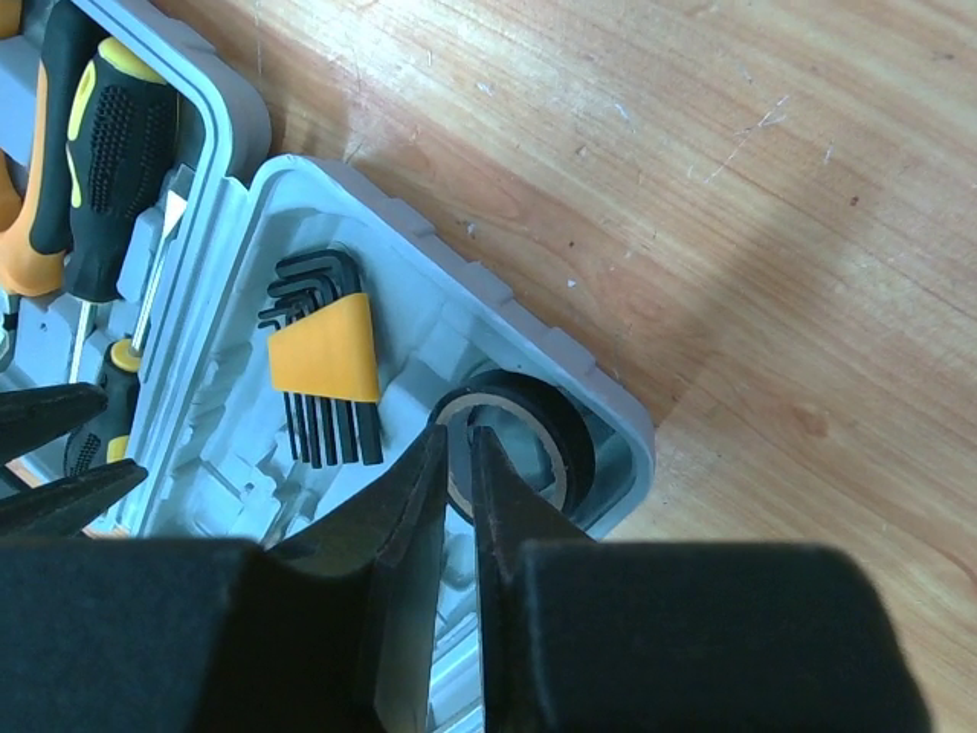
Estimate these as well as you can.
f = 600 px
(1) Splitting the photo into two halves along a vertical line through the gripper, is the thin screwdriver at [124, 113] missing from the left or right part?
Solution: right
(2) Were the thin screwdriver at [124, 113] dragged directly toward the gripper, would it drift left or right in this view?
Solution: right
